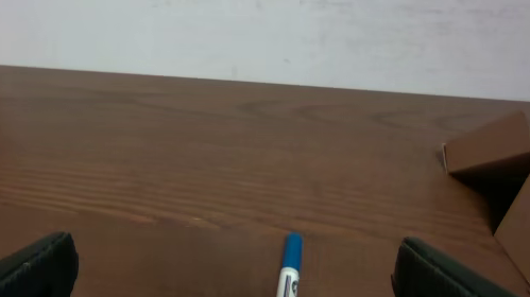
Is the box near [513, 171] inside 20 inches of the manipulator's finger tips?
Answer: Yes.
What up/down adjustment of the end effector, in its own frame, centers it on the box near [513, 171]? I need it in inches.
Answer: Down 4.2 inches.
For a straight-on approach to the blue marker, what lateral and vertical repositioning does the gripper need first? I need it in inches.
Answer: Right 1.7 inches; down 5.8 inches.
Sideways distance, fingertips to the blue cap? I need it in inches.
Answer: Right 2.1 inches.
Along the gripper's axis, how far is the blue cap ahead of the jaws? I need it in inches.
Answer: Around 6.4 inches.
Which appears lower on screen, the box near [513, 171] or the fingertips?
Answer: The fingertips.
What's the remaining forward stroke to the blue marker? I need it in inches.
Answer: Around 4.7 inches.
